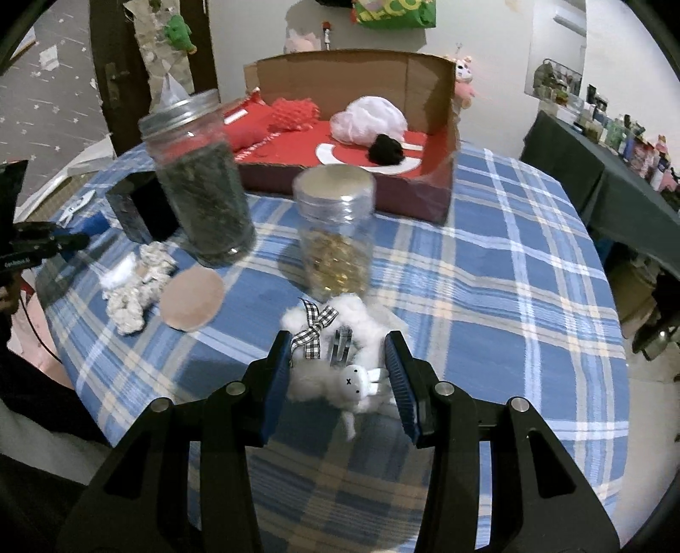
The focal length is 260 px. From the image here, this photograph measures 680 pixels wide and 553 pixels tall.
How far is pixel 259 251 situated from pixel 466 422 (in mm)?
185

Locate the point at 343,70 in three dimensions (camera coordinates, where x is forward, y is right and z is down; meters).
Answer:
(0.343, 0.010, -0.334)

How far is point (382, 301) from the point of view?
6.54 inches

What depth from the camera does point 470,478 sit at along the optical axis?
40 mm

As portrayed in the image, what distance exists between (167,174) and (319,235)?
107 millimetres

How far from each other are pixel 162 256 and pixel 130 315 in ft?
0.183

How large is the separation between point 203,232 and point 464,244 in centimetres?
20.3

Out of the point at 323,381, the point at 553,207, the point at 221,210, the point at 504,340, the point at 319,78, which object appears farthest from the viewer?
the point at 319,78

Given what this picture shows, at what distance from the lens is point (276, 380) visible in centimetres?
8.5

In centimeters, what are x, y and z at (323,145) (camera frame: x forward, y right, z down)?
(33.3, -2.0, -17.3)

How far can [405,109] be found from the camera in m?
0.360

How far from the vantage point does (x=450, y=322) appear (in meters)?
0.151

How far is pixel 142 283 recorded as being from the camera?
17.4cm

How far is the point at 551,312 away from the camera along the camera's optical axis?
0.148m

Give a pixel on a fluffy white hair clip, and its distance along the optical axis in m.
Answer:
(340, 353), 0.113 m

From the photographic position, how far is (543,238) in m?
0.200

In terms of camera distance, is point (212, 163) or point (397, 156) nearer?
point (212, 163)
